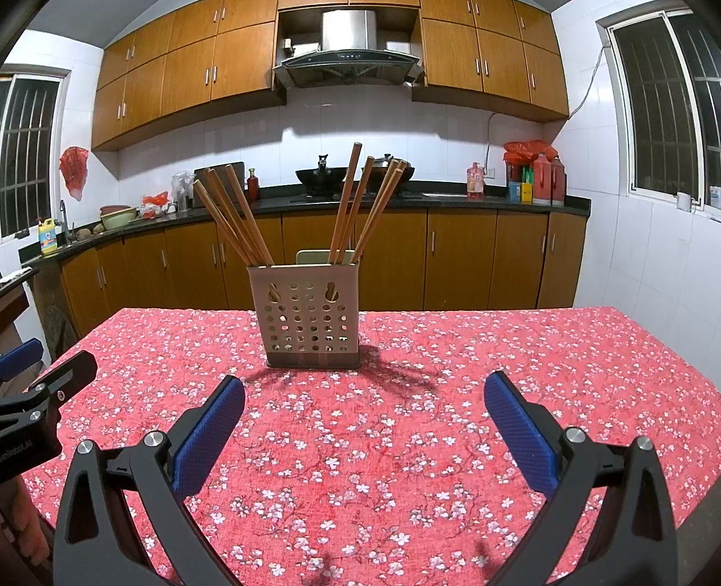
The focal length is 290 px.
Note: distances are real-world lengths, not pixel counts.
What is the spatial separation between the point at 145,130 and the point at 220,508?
2407 mm

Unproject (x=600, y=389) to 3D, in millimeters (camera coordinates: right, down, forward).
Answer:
(328, 133, 276)

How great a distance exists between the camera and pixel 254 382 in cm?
34.4

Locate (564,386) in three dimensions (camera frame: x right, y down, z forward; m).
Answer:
(0.272, 0.125, 0.300)

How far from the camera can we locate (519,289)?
162.4 centimetres

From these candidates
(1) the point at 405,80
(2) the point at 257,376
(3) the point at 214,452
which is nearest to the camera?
(3) the point at 214,452

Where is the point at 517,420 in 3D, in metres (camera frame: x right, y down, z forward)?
(0.053, 0.043, 0.080)

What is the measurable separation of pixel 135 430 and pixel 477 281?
1.67 metres

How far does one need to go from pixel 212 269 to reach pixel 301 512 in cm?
157.5

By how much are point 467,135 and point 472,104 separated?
0.818ft

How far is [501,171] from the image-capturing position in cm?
189.1

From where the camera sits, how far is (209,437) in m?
0.08

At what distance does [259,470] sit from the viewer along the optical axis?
21.9 cm

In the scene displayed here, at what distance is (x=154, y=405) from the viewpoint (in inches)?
10.93

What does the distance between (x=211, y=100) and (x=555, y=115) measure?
235.6 cm

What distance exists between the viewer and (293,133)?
176.6 cm

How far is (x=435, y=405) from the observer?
0.30 metres

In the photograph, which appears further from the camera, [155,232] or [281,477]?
[155,232]

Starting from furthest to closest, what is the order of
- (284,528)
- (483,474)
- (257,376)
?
(257,376) > (483,474) > (284,528)

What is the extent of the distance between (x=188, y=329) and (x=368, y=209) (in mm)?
1148

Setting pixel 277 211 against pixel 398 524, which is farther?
pixel 277 211

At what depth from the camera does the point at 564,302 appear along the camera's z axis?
1680 mm
